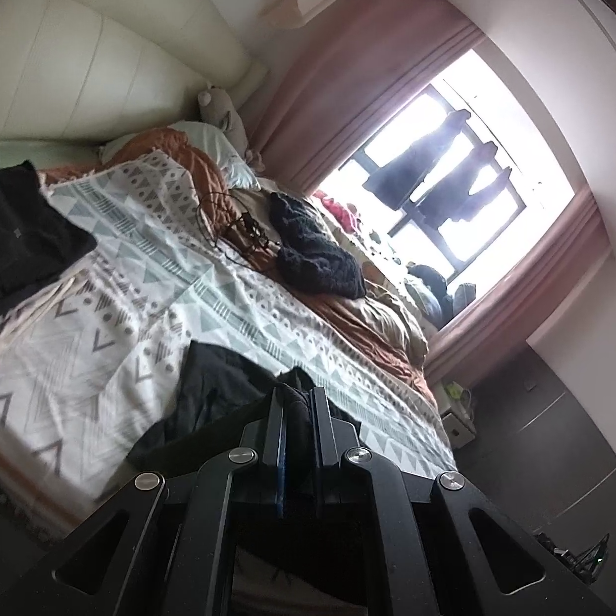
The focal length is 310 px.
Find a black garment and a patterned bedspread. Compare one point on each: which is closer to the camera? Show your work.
Black garment: pixel (312, 264), depth ≈ 107.5 cm
Patterned bedspread: pixel (59, 411), depth ≈ 26.0 cm
Compare the depths: 26.0 < 107.5
Answer: patterned bedspread
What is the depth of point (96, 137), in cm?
69.2
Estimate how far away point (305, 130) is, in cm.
149.2
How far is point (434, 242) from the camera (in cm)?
265.0
